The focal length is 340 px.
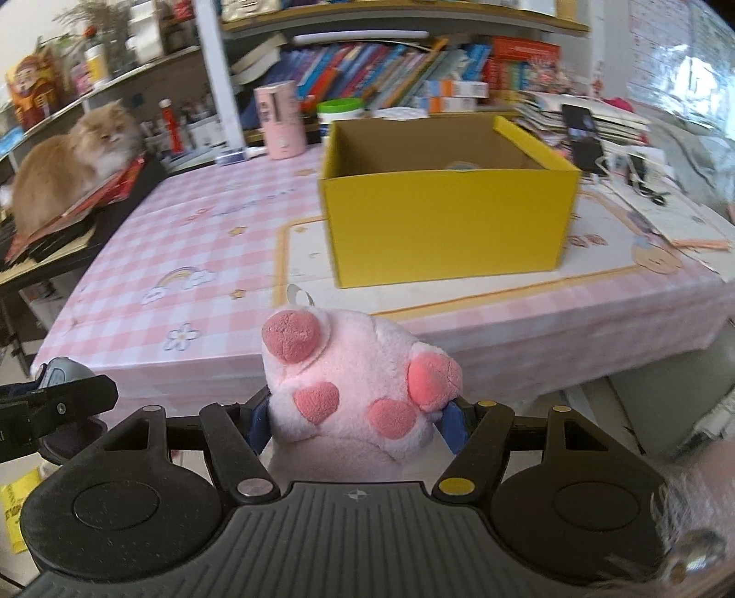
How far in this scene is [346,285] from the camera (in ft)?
1.124

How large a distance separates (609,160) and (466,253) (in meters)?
0.480

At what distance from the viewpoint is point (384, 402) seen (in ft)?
0.342

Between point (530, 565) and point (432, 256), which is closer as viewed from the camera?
point (530, 565)

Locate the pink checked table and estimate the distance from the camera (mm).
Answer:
(193,258), 427 mm

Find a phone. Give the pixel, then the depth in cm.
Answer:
[583, 134], 49.0 cm

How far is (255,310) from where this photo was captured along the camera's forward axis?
33.7 cm

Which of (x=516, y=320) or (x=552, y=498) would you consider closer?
(x=552, y=498)

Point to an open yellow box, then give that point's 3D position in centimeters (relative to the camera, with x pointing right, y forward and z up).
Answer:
(450, 221), at (8.5, 29.0, 7.4)

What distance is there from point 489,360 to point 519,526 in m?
0.303

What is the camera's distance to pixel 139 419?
0.074 meters

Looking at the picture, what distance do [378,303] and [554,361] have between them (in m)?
0.220

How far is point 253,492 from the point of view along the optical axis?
0.180ft

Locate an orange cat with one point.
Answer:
(74, 157)

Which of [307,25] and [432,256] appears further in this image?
[307,25]

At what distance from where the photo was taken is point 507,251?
1.028 feet

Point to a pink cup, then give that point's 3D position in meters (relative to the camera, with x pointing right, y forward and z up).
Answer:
[280,122], at (-0.148, 0.612, 0.367)

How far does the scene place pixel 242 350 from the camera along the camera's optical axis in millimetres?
301

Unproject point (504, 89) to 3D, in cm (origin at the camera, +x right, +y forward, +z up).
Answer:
(41.7, 75.1, 59.9)

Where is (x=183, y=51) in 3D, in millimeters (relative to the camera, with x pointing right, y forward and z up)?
(-409, 580, 608)

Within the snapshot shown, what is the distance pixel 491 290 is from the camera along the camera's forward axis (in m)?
0.321

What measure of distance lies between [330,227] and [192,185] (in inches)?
20.21

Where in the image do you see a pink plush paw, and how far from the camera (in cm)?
(356,391), 10.5 cm
